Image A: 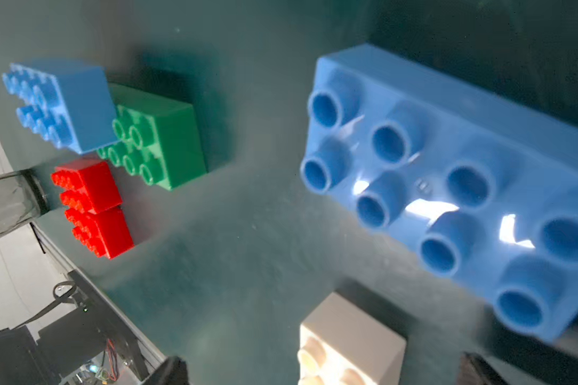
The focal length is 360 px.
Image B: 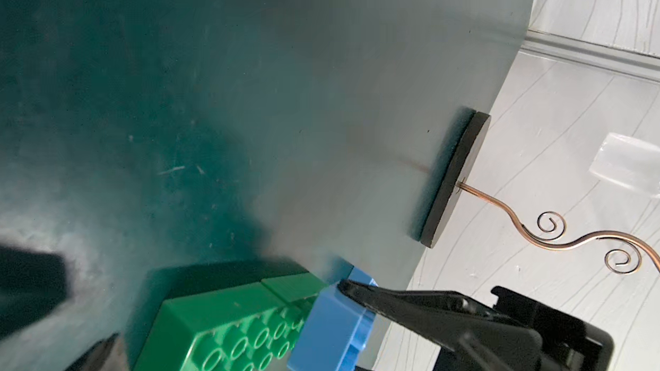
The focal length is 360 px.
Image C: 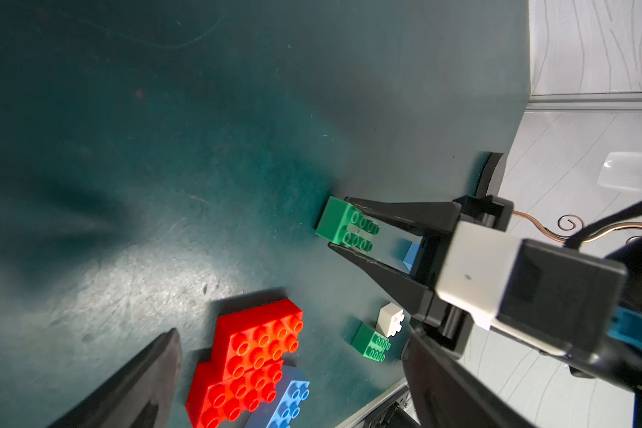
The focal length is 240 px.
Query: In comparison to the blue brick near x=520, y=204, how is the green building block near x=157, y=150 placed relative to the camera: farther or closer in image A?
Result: Farther
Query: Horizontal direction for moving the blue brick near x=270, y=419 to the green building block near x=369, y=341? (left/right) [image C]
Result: Right
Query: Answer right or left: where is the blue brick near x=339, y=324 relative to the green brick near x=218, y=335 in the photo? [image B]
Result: Right
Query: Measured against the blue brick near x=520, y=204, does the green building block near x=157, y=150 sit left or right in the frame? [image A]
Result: Left
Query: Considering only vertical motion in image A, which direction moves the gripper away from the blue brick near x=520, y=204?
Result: Down
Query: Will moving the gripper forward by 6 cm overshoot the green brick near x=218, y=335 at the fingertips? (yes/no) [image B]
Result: Yes
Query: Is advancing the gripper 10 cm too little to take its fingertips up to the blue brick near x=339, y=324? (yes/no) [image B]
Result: No
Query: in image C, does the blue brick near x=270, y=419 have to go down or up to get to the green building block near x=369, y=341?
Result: Up
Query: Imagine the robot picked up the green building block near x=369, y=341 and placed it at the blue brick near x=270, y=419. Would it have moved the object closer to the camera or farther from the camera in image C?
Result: Closer
